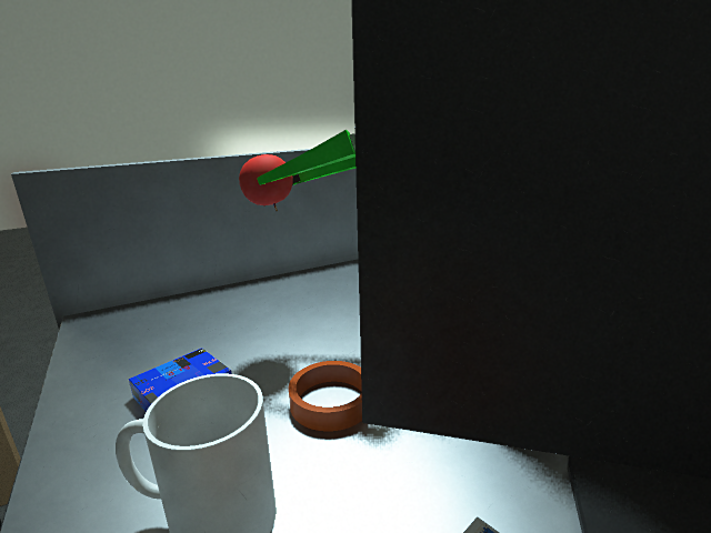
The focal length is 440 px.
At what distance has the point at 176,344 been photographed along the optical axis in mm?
621

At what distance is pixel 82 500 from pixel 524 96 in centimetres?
46.5

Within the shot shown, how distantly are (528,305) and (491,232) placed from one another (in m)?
0.055

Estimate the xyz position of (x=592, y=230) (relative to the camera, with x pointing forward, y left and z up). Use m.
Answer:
(0.260, -0.140, 0.021)

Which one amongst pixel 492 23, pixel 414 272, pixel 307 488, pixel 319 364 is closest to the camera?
pixel 492 23

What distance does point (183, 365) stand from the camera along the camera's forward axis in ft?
1.722

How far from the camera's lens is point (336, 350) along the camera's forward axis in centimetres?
59.6

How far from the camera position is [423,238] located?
288 millimetres

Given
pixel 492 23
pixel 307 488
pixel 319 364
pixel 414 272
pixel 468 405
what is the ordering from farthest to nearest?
pixel 319 364, pixel 307 488, pixel 468 405, pixel 414 272, pixel 492 23

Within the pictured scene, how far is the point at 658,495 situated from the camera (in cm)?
36.0

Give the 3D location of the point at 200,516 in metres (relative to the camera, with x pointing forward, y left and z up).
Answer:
(0.305, 0.107, -0.173)

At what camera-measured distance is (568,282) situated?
275 mm

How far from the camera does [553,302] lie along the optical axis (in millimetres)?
281

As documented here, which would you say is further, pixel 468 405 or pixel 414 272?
pixel 468 405

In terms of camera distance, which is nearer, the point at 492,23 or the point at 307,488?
the point at 492,23

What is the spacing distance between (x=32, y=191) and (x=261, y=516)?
0.586 meters

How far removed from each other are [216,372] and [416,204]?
34.4 centimetres

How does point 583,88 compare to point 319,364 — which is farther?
point 319,364

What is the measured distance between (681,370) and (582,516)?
0.150m

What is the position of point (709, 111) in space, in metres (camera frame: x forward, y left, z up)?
(0.225, -0.181, 0.079)

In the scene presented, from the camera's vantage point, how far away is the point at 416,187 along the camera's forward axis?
0.277 m

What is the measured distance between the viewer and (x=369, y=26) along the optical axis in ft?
0.823

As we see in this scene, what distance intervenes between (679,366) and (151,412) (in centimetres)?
35.5
